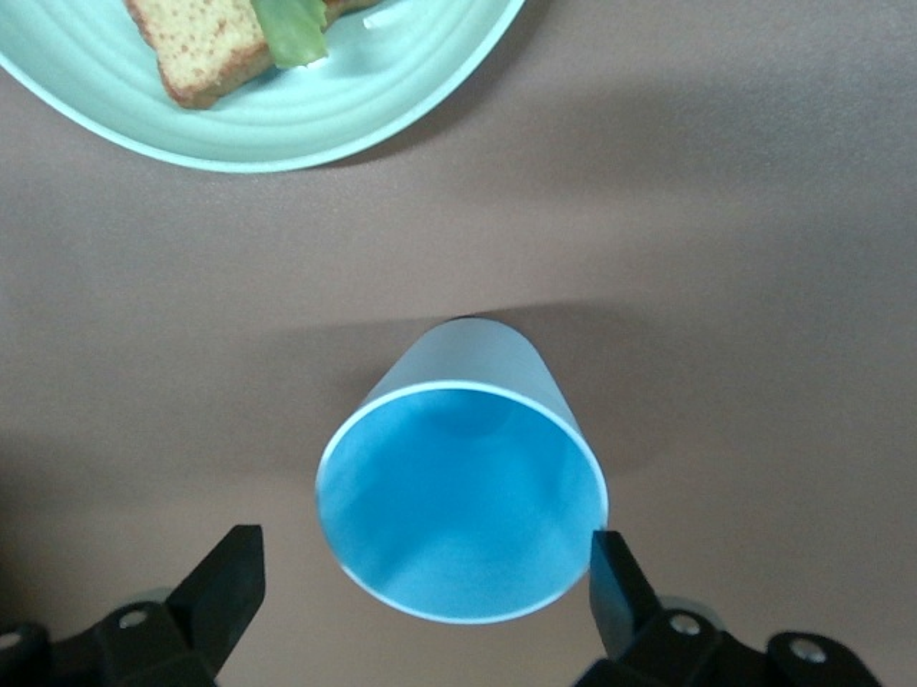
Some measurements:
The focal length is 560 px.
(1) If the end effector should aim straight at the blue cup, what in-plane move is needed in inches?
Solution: right 0.4 inches, then up 0.3 inches
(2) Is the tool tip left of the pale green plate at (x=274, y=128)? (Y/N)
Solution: N
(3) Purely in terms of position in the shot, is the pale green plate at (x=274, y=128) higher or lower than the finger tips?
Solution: higher
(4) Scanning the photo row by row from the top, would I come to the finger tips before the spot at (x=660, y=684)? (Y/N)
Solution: Y
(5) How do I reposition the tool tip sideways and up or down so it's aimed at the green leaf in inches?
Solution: left 1.4 inches, then up 5.9 inches
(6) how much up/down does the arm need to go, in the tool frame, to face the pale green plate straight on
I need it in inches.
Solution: up 5.2 inches
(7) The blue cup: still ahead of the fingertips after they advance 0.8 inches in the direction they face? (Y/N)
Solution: Y
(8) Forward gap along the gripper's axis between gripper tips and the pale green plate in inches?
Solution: roughly 1.1 inches
